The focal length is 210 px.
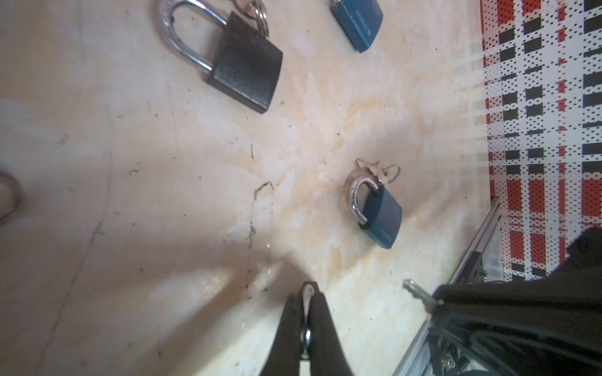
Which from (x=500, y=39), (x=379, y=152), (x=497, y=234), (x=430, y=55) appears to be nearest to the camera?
(x=379, y=152)

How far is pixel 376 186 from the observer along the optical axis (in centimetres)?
16.5

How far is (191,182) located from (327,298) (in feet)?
0.365

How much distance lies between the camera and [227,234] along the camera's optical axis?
4.03 inches

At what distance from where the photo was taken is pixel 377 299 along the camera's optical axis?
183 millimetres

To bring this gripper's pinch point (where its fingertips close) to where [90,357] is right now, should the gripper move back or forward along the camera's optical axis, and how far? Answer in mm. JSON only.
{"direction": "back", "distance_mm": 20}

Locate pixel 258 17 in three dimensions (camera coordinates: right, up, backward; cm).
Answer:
(-2.4, 8.1, -10.9)

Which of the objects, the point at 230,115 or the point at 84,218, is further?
the point at 230,115

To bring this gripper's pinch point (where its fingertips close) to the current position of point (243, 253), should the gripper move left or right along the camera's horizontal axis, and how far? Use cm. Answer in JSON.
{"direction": "left", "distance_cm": 3.1}

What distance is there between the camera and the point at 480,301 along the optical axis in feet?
0.287

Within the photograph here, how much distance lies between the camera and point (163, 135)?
8.6 centimetres

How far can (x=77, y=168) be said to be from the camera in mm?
71

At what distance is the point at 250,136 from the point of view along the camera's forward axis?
10.9 centimetres

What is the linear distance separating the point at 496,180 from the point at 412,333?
44.1 centimetres

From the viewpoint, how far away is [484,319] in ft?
0.268

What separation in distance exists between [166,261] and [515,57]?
0.618 meters

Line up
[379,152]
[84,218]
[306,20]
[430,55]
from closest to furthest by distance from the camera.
1. [84,218]
2. [306,20]
3. [379,152]
4. [430,55]

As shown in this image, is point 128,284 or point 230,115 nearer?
point 128,284

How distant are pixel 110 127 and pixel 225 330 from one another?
0.094 m

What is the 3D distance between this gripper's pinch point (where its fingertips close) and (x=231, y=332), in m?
0.041

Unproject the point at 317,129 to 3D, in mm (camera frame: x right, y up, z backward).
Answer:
(8, 34, -137)

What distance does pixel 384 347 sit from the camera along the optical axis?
0.192 m

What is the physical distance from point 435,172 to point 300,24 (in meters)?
0.220

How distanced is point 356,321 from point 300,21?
0.200 meters

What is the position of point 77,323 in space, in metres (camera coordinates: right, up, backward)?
(-0.077, -0.043, -0.072)

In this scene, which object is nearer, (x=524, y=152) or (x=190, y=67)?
(x=190, y=67)

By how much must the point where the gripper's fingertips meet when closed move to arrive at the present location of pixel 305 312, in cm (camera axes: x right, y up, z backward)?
(0.1, 0.2, 0.6)
